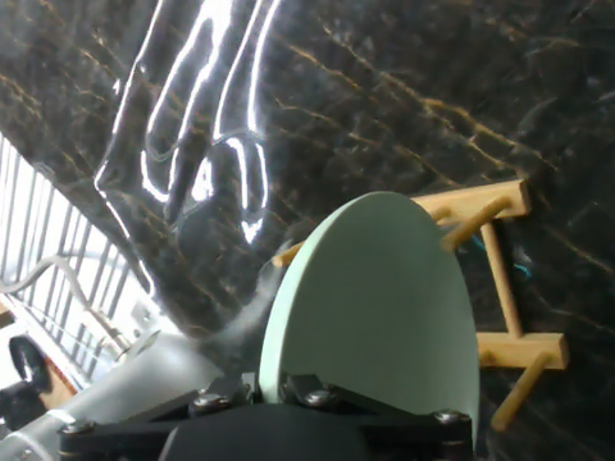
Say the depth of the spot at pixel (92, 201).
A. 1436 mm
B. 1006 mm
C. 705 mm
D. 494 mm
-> C. 705 mm
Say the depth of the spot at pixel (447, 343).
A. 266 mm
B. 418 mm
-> A. 266 mm
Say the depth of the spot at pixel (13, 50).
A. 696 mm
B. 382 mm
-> A. 696 mm
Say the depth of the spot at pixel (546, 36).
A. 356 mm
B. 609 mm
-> A. 356 mm
